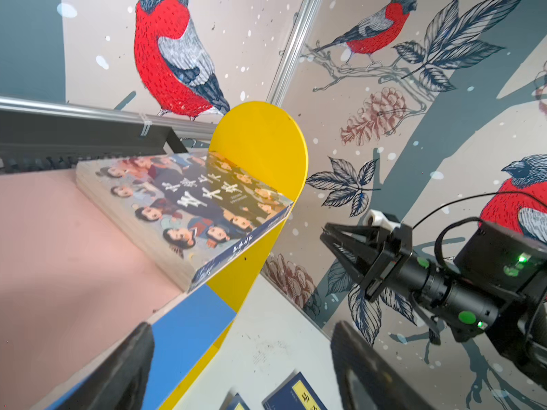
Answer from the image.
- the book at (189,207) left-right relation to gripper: left
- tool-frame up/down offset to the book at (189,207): down 2.9 cm
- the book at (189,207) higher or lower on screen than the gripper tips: higher
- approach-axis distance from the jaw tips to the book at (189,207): 15.5 cm
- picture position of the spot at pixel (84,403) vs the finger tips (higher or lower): lower
